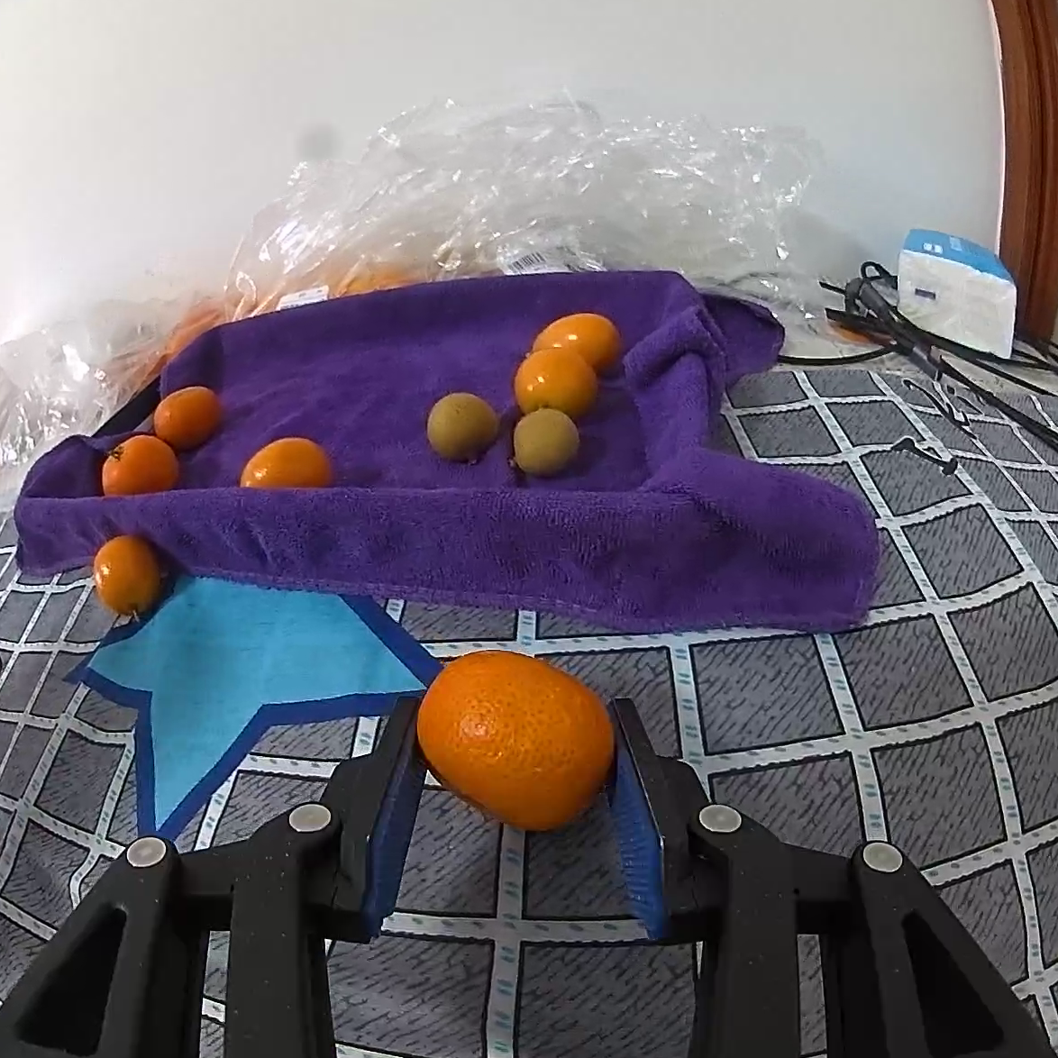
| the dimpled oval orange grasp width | 37 mm |
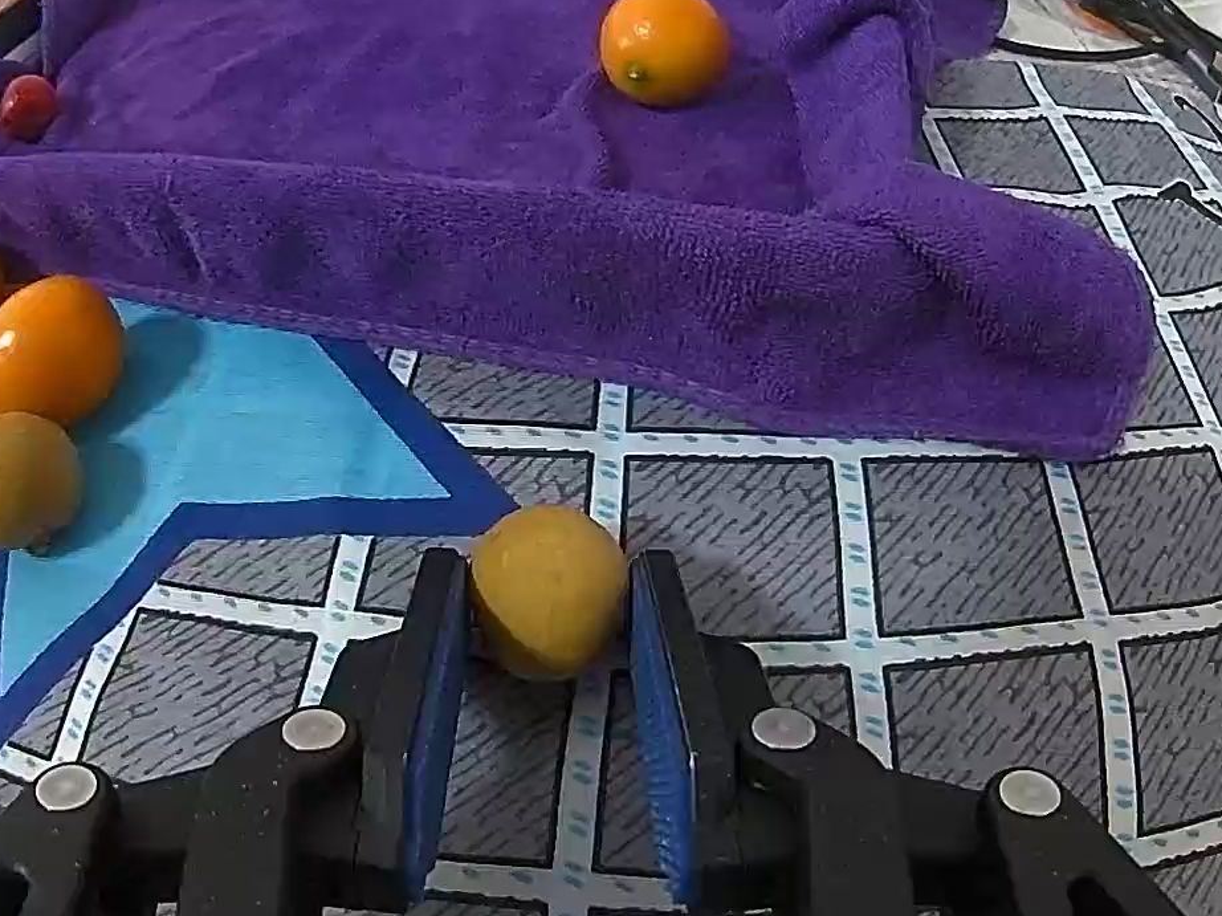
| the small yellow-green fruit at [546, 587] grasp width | 21 mm |
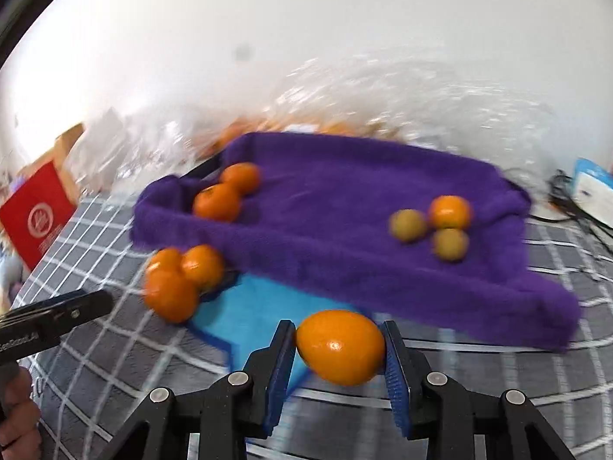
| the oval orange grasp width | 35 mm |
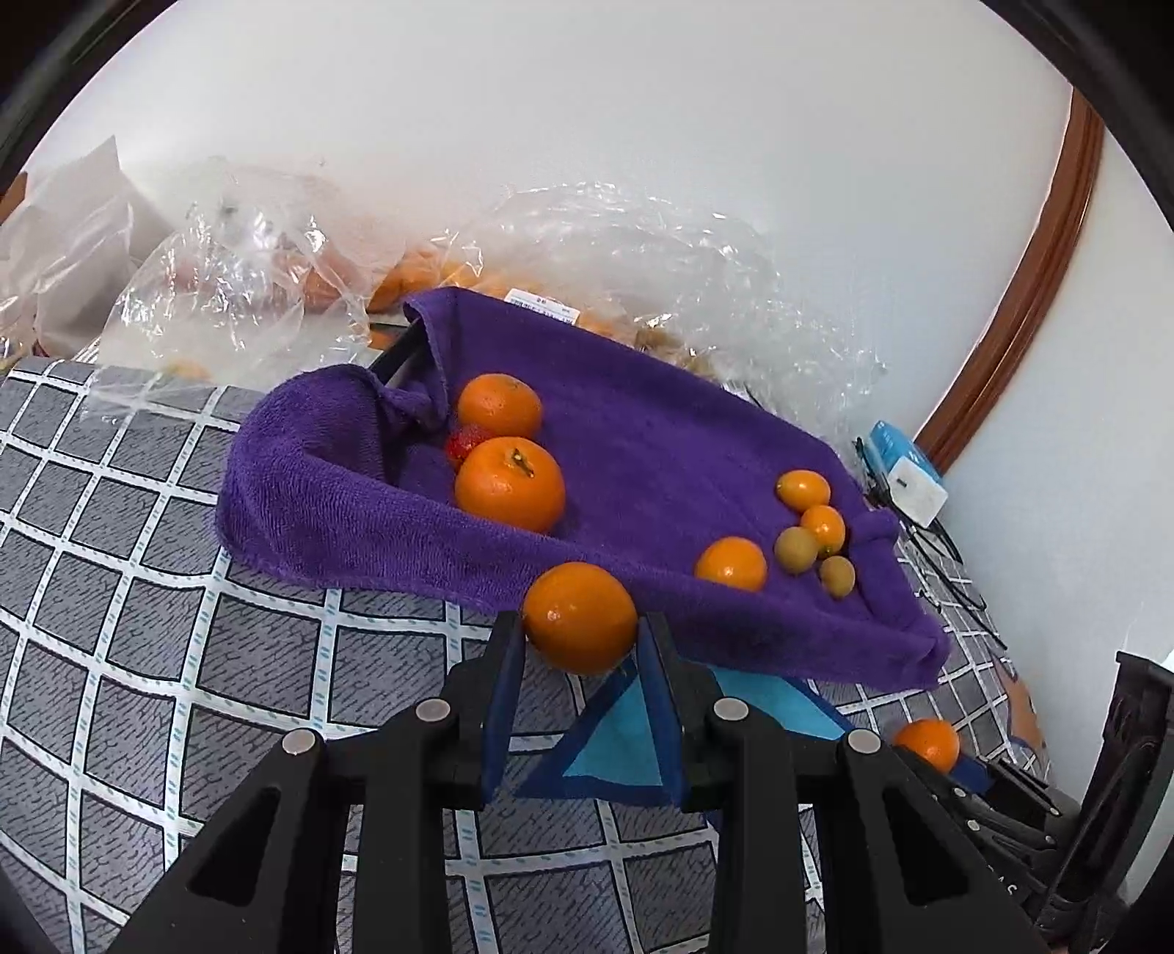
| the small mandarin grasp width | 31 mm |
